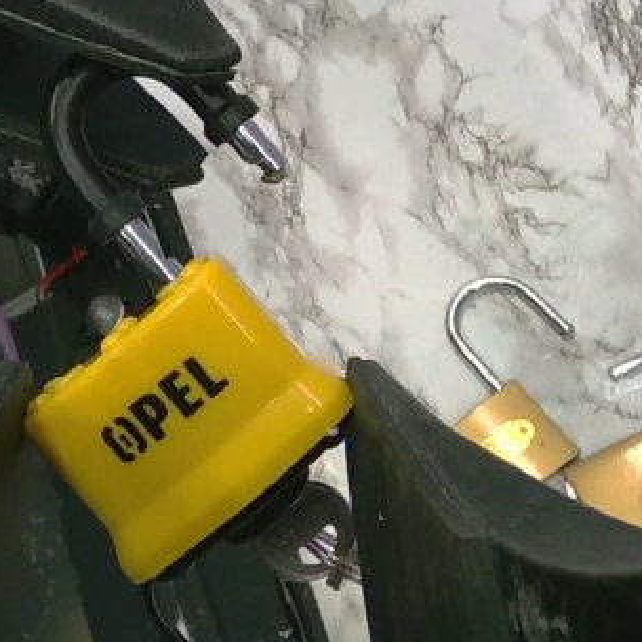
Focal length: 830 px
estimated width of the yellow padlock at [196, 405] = 41 millimetres
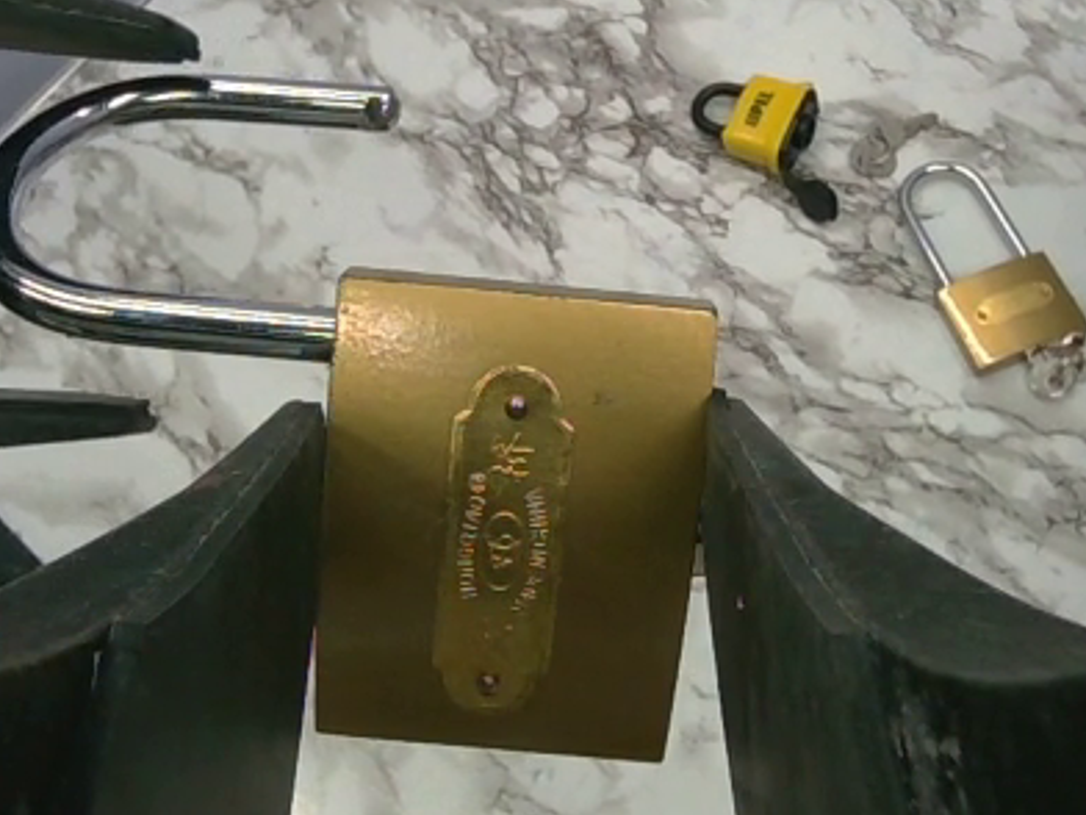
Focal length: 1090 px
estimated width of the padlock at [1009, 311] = 54 millimetres
